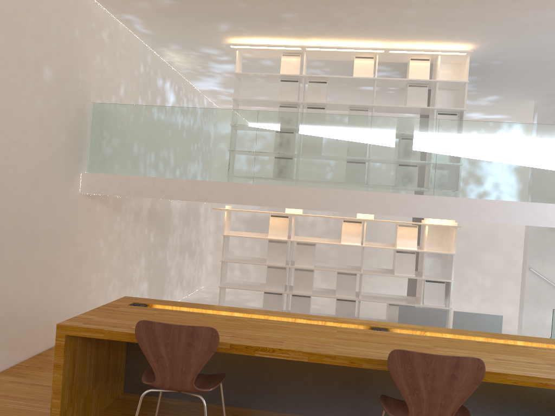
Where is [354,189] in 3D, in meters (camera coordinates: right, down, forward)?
(0.77, -0.18, 4.85)

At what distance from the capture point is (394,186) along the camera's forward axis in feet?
15.8

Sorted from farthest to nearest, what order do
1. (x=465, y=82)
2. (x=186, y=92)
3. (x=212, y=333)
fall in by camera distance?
(x=186, y=92) → (x=465, y=82) → (x=212, y=333)

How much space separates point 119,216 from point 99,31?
2192mm

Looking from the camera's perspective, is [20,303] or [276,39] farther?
[276,39]

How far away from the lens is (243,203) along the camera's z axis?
4882mm

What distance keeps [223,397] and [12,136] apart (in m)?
2.92

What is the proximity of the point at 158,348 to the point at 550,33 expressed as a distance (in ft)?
17.0

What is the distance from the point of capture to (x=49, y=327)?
15.5ft

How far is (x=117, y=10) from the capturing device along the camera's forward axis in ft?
17.5

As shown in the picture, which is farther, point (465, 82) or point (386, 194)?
point (465, 82)

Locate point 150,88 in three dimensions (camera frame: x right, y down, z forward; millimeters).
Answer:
(-1782, -1683, 6740)

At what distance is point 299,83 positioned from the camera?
6186 millimetres

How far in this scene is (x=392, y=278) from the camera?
9924 mm

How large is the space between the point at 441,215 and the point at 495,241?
580 centimetres

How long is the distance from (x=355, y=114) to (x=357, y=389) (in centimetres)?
391

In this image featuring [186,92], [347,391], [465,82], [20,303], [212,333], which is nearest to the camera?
[212,333]

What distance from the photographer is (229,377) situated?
2957 millimetres

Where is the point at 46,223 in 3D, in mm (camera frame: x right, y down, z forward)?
(-2186, 146, 4556)

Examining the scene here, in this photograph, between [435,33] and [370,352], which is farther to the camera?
[435,33]

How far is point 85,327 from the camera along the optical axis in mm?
2307

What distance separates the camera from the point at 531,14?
4.71 m

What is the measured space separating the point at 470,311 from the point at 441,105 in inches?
208
